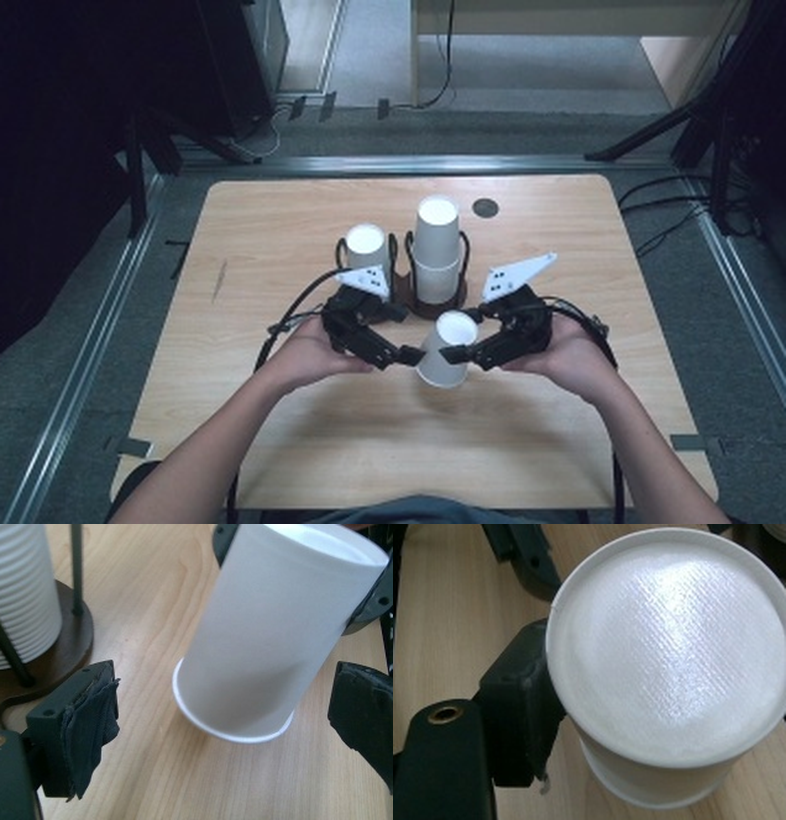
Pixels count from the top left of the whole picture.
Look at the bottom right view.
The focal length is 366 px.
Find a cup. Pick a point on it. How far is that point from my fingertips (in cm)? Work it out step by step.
Where the fingertips would meet: at (668, 644), depth ≈ 11.2 cm
Cup: at (674, 665), depth ≈ 7.6 cm
Ahead = object depth - fingertip depth = 7.6 - 11.2 = -3.6 cm
Right of the fingertips ≈ -0.1 cm
Down from the fingertips ≈ 0.2 cm
Straight-line distance = √(ahead² + right² + down²) = √((-3.6)² + (-0.1)² + 0.2²) = 3.6 cm
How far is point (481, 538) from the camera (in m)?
0.329
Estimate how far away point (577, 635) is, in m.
0.079
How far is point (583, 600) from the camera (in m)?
0.082
